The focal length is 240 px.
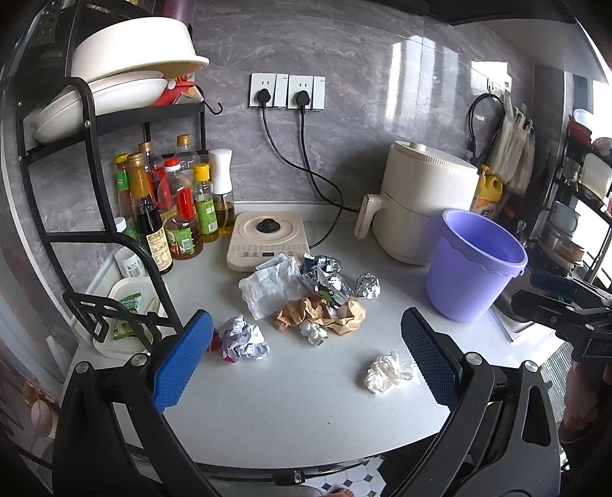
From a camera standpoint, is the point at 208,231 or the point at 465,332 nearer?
the point at 465,332

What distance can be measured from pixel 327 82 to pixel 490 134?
0.59 metres

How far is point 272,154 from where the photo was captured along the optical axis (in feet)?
1.82

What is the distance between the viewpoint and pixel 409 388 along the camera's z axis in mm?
270

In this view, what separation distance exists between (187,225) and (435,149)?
645 mm

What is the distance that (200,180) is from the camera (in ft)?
1.50

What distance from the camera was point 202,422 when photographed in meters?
0.21

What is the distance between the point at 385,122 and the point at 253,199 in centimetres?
41.4

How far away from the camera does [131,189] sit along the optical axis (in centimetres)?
32.5

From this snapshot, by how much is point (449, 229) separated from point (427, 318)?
0.564 feet

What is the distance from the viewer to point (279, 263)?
418 millimetres

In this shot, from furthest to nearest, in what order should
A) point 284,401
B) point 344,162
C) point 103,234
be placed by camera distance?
point 344,162
point 284,401
point 103,234

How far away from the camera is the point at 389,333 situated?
357 millimetres

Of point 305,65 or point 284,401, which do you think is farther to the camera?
point 305,65

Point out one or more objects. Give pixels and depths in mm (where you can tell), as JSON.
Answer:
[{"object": "black rack", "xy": [100, 193]}, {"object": "foil ball", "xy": [367, 286], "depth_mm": 405}, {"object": "crumpled white tissue", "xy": [388, 373], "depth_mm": 284}, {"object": "air fryer", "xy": [420, 210], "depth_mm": 436}, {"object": "empty purple bucket", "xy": [472, 263], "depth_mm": 295}, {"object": "white plastic bag", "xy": [269, 288], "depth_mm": 375}]

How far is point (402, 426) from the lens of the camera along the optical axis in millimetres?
222

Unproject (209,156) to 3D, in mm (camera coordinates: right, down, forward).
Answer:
(-215, -200, 469)

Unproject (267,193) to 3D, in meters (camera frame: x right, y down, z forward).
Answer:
(-0.102, -0.139, 0.614)
